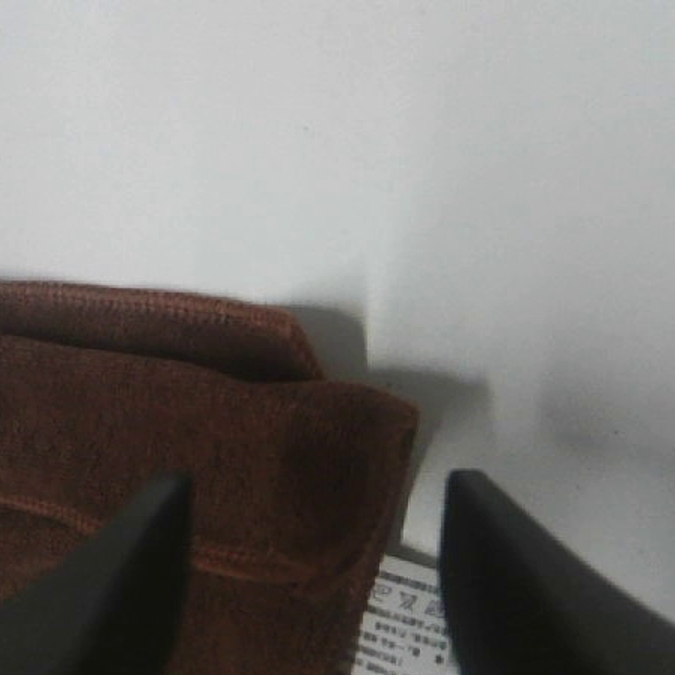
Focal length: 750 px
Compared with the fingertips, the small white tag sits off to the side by 1.8 cm right.
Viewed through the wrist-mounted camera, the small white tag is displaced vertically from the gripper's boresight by 4.6 cm down.
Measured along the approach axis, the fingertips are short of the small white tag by 2.2 cm.
